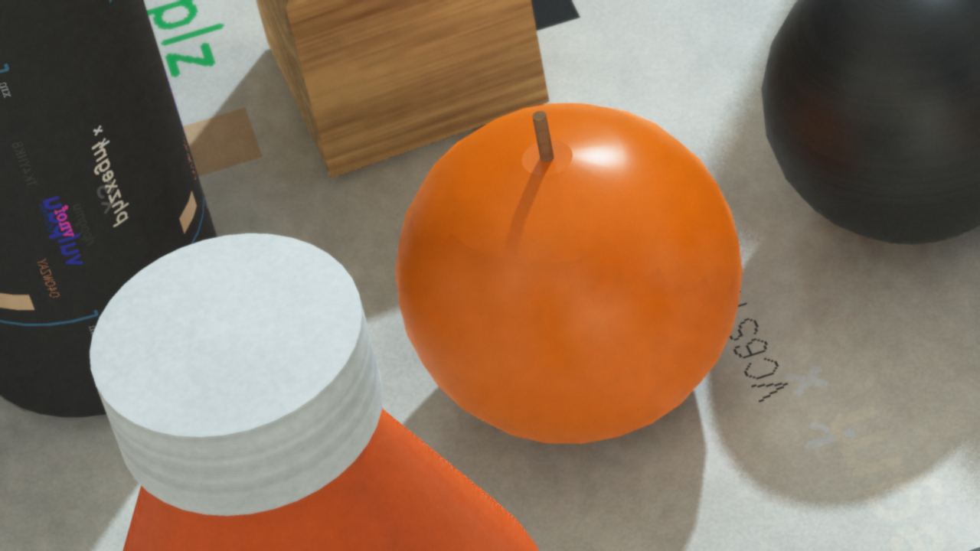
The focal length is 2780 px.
**Question:** camera distance: the point at (606, 101) less than the point at (485, 157)? True or false?
**Answer:** false

**Question:** Tell which is farther away: the point at (93, 22) or the point at (282, 438).
**Answer:** point at (93, 22)

**Question:** Depth estimate for the point at (583, 174), please. In cm, please.
**Answer:** 49.0

**Question:** is the point at (602, 402) more distant from the lens than the point at (159, 36)
True or false?
**Answer:** false

**Question:** Work out how far the point at (583, 174) is from the point at (282, 438). In cm, please.
**Answer:** 20.4

